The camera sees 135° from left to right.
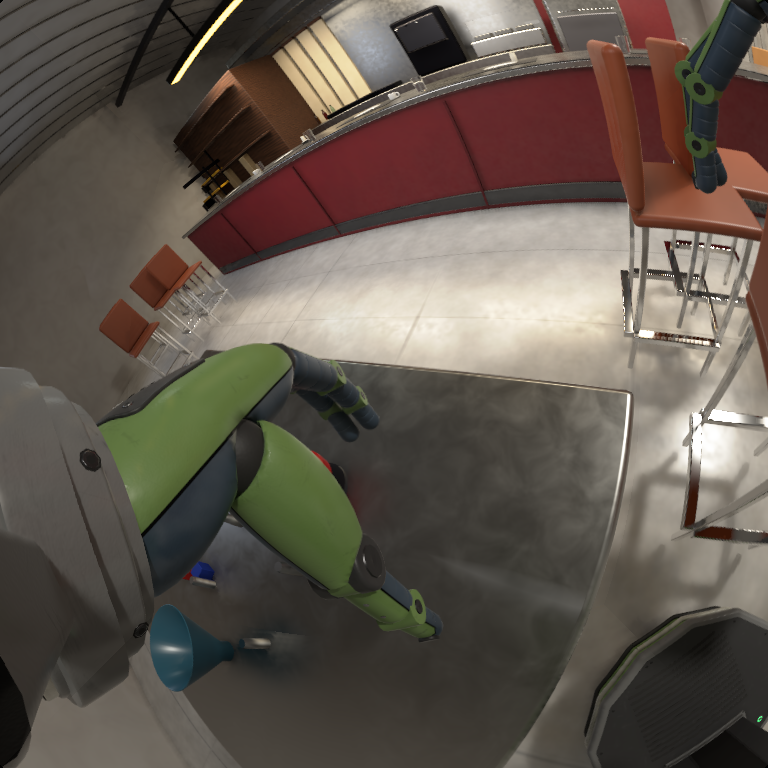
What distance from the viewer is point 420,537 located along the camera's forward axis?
418 mm

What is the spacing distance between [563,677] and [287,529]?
1.238 m

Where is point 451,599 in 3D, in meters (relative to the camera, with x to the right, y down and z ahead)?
(0.086, 0.275, 0.347)

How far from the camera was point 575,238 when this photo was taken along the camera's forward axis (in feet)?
5.411

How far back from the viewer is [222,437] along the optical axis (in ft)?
0.218

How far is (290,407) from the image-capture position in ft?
2.331

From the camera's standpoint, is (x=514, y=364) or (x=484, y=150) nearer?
(x=514, y=364)

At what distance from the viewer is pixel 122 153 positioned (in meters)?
3.869

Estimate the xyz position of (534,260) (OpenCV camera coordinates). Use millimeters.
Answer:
(902, -740, 1714)

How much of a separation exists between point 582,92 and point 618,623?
8.462ft

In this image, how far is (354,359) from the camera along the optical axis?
1.977 m

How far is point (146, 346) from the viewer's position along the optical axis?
17.381 ft

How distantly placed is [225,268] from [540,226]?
4745 millimetres

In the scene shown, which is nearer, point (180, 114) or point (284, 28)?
point (284, 28)

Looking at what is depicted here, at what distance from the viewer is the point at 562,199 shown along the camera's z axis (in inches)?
72.99

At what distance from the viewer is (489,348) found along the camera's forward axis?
1538 mm

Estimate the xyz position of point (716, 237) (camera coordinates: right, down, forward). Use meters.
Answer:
(2.034, -0.896, 1.089)

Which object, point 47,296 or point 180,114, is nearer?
point 47,296

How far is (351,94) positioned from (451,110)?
3888mm

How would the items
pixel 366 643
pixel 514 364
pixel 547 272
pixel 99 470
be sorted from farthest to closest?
pixel 547 272 > pixel 514 364 > pixel 366 643 > pixel 99 470

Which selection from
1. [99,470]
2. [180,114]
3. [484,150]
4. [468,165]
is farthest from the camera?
[180,114]

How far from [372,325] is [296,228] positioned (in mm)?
2096

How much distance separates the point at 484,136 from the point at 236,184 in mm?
5564
